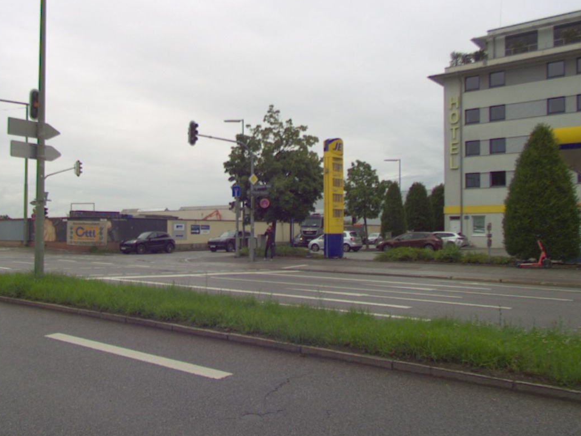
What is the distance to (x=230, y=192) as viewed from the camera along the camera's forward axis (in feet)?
99.5

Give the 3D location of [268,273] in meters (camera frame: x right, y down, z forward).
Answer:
(-0.84, 1.96, 20.40)

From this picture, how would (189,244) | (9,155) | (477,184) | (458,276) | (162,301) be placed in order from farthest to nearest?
(477,184), (189,244), (458,276), (9,155), (162,301)

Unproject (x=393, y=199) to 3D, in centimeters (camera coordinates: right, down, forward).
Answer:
(859, -151, 4994)

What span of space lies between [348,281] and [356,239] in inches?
1016

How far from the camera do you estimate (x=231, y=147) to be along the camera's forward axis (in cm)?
3248

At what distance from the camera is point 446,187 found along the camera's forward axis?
171 ft

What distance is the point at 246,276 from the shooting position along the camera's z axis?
1802 cm

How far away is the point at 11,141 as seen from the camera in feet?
34.5

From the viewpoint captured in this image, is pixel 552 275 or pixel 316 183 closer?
pixel 552 275

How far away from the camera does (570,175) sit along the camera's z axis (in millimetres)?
23841

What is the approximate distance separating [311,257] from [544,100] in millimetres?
29159

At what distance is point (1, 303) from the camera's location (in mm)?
9731

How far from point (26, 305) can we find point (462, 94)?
48.0 meters

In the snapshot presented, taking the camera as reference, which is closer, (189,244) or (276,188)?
(276,188)

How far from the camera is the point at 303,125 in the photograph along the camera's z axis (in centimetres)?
3277

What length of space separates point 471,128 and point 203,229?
24595mm

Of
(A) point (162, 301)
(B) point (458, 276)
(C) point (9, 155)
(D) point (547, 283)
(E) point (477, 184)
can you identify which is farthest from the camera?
(E) point (477, 184)

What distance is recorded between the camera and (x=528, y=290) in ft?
52.2

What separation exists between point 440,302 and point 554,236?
1331 cm

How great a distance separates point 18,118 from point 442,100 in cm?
4648

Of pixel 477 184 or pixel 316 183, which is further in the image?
pixel 477 184

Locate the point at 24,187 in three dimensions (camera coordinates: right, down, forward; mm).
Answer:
(-21507, -2426, 42032)
